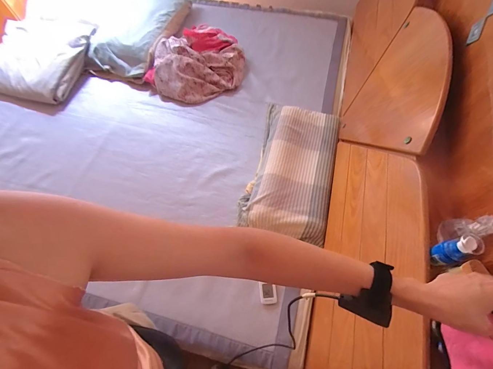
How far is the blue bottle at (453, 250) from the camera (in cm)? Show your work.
Opposite edges: (430, 258), (483, 244)
Real size: about 10.3 cm
Size in pixels = sqrt((483 - 430)^2 + (258 - 244)^2) = 55 px
Focal length: about 260 px
Depth = focal length * real size / size in pixels = 260 * 10.3 / 55 = 48.7 cm
